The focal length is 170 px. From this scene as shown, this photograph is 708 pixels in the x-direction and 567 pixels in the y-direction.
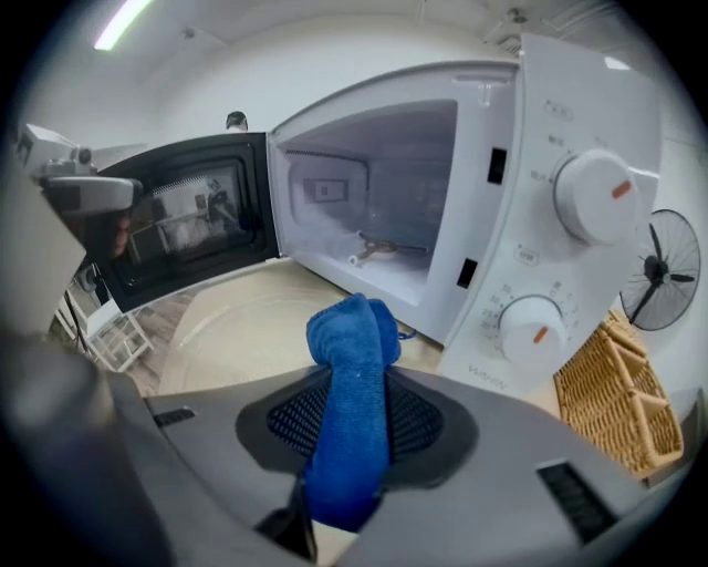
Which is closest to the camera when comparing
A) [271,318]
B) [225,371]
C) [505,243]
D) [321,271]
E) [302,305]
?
[505,243]

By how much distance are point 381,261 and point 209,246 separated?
1.001ft

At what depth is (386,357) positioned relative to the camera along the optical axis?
10.7cm

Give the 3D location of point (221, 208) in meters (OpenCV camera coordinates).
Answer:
(-0.235, -0.132, 0.230)

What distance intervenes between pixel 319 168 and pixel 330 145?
0.218 ft

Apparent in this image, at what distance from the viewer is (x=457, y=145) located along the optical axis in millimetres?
90

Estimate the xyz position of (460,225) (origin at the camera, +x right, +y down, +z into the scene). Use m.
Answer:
(0.080, -0.046, 0.113)

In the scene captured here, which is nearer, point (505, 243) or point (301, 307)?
point (505, 243)

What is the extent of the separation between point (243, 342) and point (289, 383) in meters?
0.14

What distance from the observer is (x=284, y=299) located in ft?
0.78

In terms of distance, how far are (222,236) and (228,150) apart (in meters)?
0.15

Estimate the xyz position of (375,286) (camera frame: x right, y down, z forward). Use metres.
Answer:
(0.023, 0.002, 0.198)

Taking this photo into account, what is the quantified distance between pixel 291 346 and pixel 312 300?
0.262ft

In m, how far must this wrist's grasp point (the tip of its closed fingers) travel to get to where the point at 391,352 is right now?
0.03

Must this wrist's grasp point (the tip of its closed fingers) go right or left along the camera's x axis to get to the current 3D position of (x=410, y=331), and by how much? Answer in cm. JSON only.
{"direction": "right", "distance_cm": 7.2}

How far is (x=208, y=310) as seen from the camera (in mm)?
204

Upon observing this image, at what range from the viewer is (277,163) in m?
0.23

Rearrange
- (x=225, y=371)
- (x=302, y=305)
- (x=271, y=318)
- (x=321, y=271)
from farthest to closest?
(x=321, y=271)
(x=302, y=305)
(x=271, y=318)
(x=225, y=371)

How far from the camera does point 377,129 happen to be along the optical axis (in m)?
0.18

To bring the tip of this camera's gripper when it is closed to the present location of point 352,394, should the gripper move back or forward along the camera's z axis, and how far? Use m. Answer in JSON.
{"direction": "back", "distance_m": 0.019}

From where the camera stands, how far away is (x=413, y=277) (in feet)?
0.75

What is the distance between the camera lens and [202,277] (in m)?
0.24

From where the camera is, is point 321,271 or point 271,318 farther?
point 321,271

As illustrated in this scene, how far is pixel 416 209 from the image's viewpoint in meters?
0.35

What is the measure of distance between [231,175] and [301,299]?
24.5 centimetres

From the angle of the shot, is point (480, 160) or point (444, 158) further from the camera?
point (444, 158)

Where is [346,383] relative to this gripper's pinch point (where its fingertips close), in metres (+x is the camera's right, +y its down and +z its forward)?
(0.001, 0.006, -0.015)
